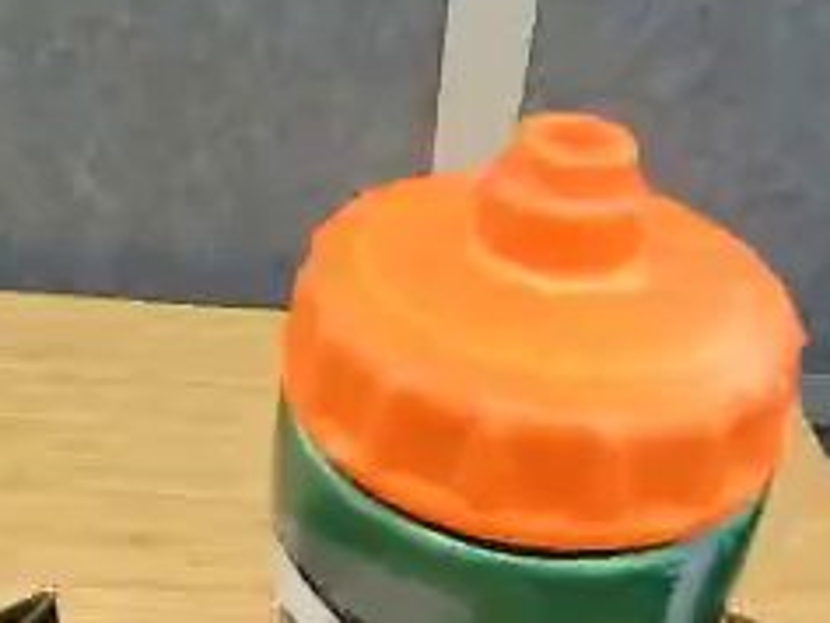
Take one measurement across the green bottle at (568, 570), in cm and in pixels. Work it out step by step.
Actual span ≈ 6.6 cm
Edges: (278, 570), (737, 570)
Span in the image = 737 - 278 = 459 px
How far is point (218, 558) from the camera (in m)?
0.339
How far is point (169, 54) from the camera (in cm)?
41.4
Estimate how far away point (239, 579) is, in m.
0.332
